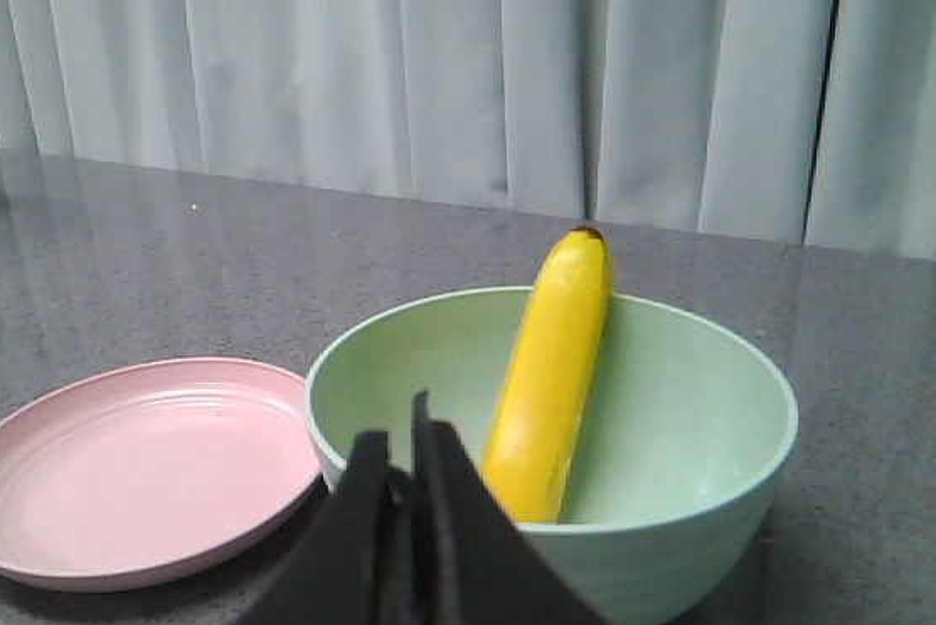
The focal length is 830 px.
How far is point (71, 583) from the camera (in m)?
0.363
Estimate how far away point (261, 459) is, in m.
0.469
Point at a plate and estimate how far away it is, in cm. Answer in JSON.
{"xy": [140, 475], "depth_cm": 46.4}
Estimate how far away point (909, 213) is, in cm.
71.2
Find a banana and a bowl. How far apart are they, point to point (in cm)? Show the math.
Banana: pixel (553, 363), depth ≈ 39.5 cm
Bowl: pixel (691, 416), depth ≈ 39.6 cm
Gap across the image ≈ 7.0 cm
Depth gap = 39.6 - 39.5 = 0.1 cm
Total distance = sqrt(gap across the image^2 + depth gap^2) = sqrt(7.0^2 + 0.1^2) = 7.0 cm
